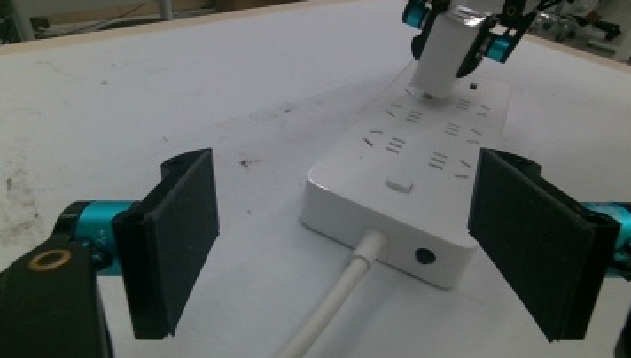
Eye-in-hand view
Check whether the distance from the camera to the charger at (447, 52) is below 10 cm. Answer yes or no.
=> no
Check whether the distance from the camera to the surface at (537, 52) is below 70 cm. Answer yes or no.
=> yes
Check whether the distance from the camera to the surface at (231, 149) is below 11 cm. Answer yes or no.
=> no
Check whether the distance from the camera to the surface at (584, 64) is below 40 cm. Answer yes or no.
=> no
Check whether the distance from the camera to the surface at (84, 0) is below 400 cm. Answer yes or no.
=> yes
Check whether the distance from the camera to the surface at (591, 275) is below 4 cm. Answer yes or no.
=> no
